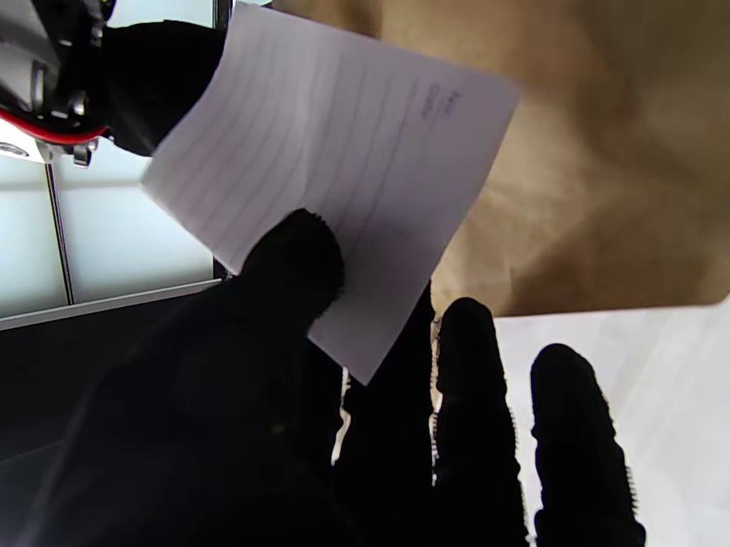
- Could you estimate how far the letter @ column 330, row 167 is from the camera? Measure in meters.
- Close to 0.122 m.
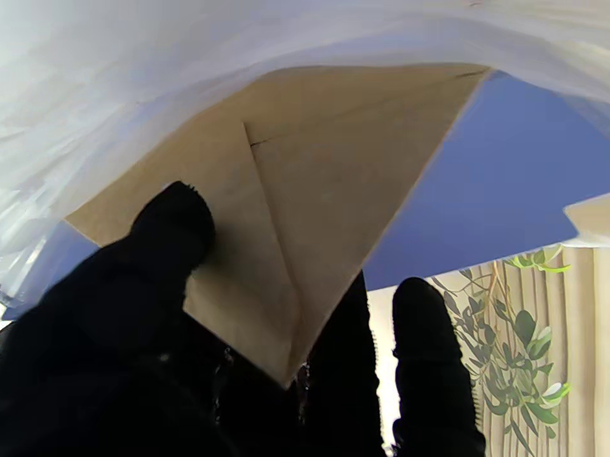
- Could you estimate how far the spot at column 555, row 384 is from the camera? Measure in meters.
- Close to 0.548 m.
